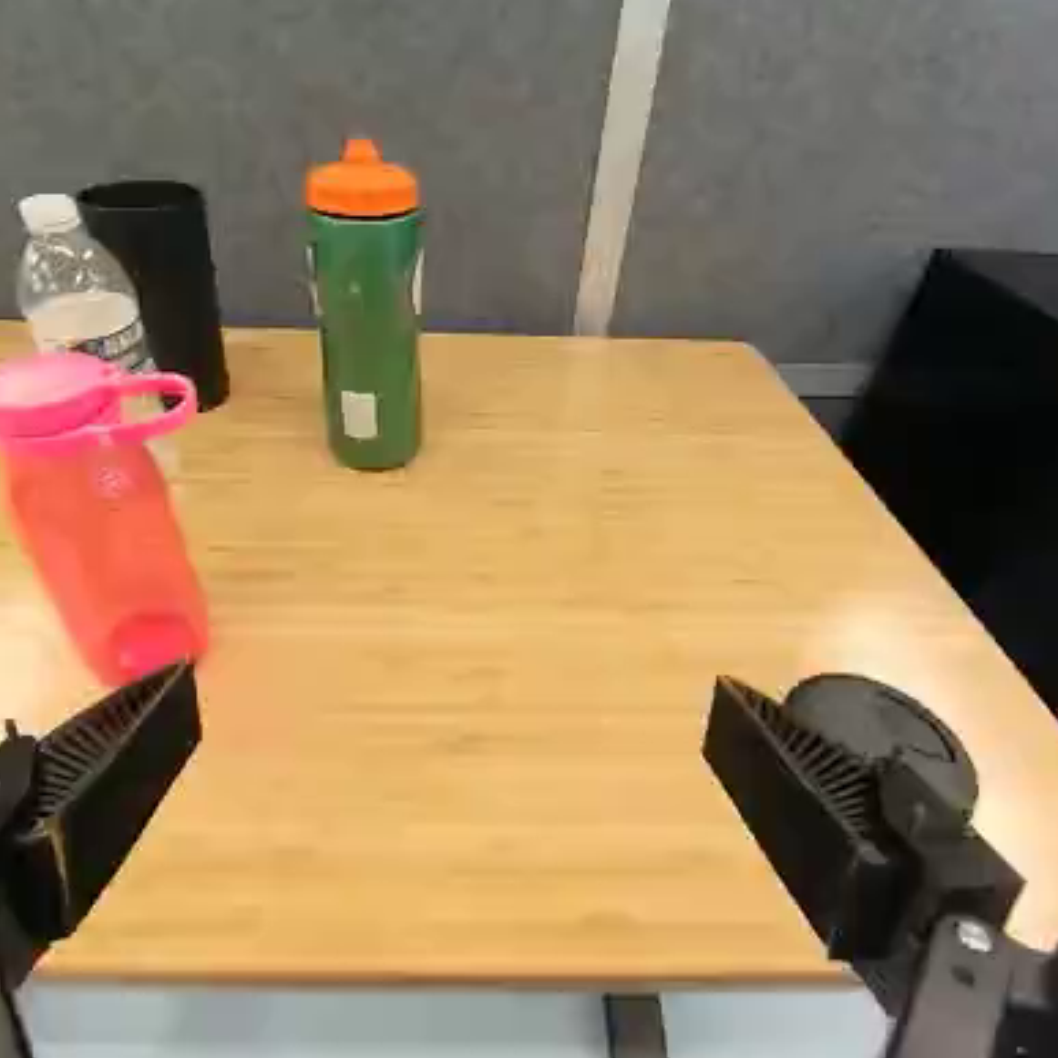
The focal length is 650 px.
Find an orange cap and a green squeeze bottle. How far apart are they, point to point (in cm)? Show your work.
Orange cap: at (362, 190), depth ≈ 38.7 cm
Green squeeze bottle: at (367, 345), depth ≈ 44.1 cm
Difference across the image ≈ 7.7 cm
Depth difference = 44.1 - 38.7 = 5.4 cm
Total distance = sqrt(difference across the image^2 + depth difference^2) = sqrt(7.7^2 + 5.4^2) = 9.4 cm
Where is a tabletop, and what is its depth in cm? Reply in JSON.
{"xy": [507, 769], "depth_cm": 32.1}
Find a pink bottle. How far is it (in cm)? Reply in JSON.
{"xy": [107, 526], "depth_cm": 28.3}
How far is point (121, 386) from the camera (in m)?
0.271
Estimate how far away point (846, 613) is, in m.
0.408
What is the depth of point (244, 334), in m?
0.691
